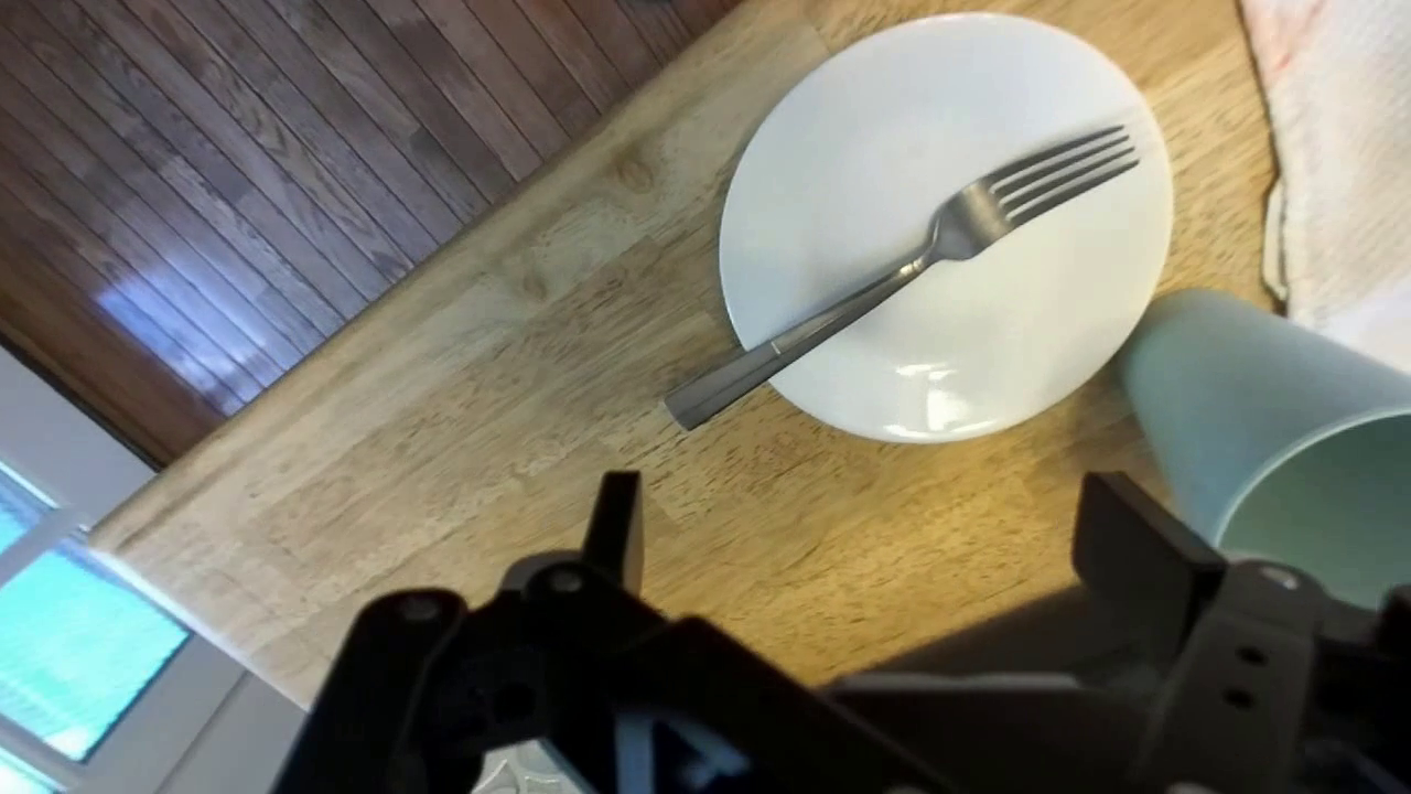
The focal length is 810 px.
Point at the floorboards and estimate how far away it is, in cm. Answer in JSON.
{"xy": [298, 167], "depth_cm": 133.5}
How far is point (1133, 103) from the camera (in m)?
0.299
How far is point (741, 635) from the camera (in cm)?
44.8
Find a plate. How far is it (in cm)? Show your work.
Pixel: (881, 178)
Edges: (854, 44), (1038, 412)
Apparent size = sqrt((1038 - 854)**2 + (412 - 44)**2) = 411 px
Physical size ~ 17.0 cm
Distance = focal length * physical size / apparent size = 810 * 17.0 / 411 = 33.5 cm
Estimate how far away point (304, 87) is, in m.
1.269
